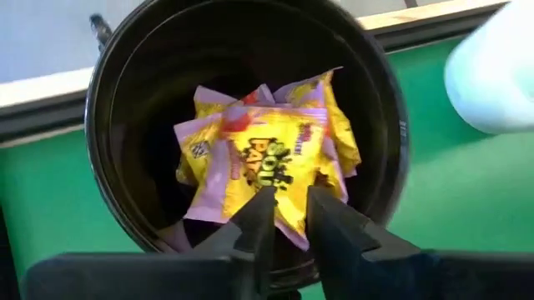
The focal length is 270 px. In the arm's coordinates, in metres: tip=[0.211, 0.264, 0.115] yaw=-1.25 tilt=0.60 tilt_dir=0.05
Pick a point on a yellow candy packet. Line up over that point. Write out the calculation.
Yellow candy packet: at (267, 158)
Where the gripper would land: (282, 201)
Gap right in the image: about -0.006 m
Gap up in the image: about 0.023 m
Image right, in the arm's axes = (cos(yaw), sin(yaw)) = (cos(-1.25), sin(-1.25)) = (0.315, -0.949)
Image up, in the arm's axes = (-sin(yaw), cos(yaw)) = (0.949, 0.315)
Move = gap right * image right + gap up * image up = -0.006 * (0.315, -0.949) + 0.023 * (0.949, 0.315) = (0.020, 0.013) m
New position = tip + move = (0.211, 0.264) + (0.020, 0.013) = (0.231, 0.277) m
Length of the move = sqrt(0.020^2 + 0.013^2) = 0.024 m
Lined up to begin with (within 0.02 m)? 0.024 >= 0.02, so no
